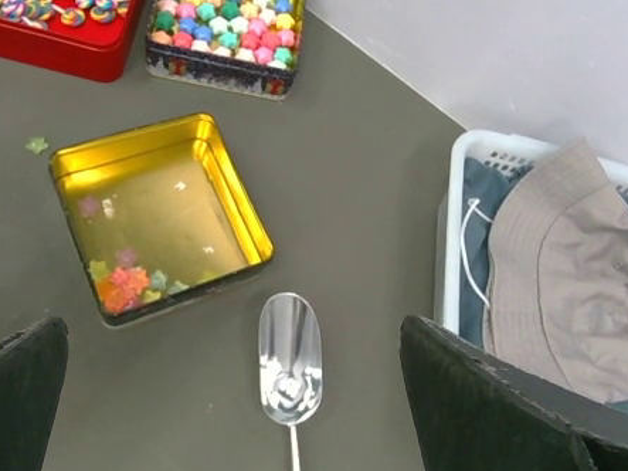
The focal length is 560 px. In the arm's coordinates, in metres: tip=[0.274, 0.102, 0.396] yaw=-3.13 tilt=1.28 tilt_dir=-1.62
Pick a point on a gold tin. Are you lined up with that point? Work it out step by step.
Gold tin: pixel (165, 222)
Spot straight below the gripper: (149, 443)
Offset right in the image ≈ -0.001 m
Offset up in the image ≈ 0.214 m
Image right, in the arm's axes = (cos(yaw), sin(yaw)) = (cos(-3.13), sin(-3.13)) = (-1.000, -0.012)
Image up, in the arm's axes = (-sin(yaw), cos(yaw)) = (0.012, -1.000)
Move = offset right * image right + offset up * image up = -0.001 * (-1.000, -0.012) + 0.214 * (0.012, -1.000) = (0.004, -0.214) m
New position = tip + move = (0.274, 0.102) + (0.004, -0.214) = (0.278, -0.112) m
Distance to move = sqrt(0.004^2 + (-0.214)^2) = 0.214 m
Lined up (within 0.02 m)? 0.214 >= 0.02, so no
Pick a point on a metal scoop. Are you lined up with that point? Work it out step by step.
Metal scoop: pixel (287, 331)
Spot straight below the gripper: (149, 443)
Offset right in the image ≈ 0.113 m
Offset up in the image ≈ 0.095 m
Image right, in the arm's axes = (cos(yaw), sin(yaw)) = (cos(-3.13), sin(-3.13)) = (-1.000, -0.012)
Image up, in the arm's axes = (-sin(yaw), cos(yaw)) = (0.012, -1.000)
Move = offset right * image right + offset up * image up = 0.113 * (-1.000, -0.012) + 0.095 * (0.012, -1.000) = (-0.112, -0.096) m
New position = tip + move = (0.274, 0.102) + (-0.112, -0.096) = (0.162, 0.006) m
Distance to move = sqrt((-0.112)^2 + (-0.096)^2) = 0.148 m
Lined up (within 0.02 m)? 0.148 >= 0.02, so no
